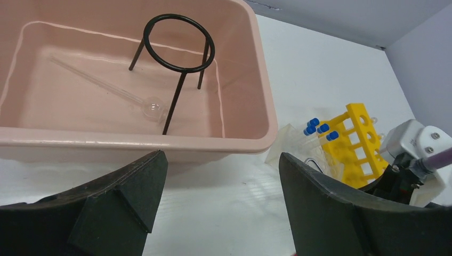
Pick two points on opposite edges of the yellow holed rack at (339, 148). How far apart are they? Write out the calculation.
Real span ≈ 8.9 cm
Opposite edges: (332, 157), (376, 134)
Apparent span = √((376 - 332)² + (157 - 134)²) = 50 px
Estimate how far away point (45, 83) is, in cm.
30.5
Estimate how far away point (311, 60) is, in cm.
56.9
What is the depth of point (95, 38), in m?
0.323
